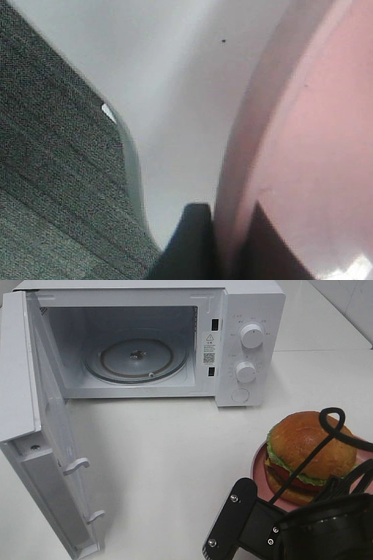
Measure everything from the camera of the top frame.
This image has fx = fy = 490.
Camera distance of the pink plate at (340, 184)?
13.1 cm or so.
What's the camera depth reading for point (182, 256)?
It's roughly 9.0 cm from the lens.
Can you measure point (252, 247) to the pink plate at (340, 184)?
Around 4.7 cm, point to point.
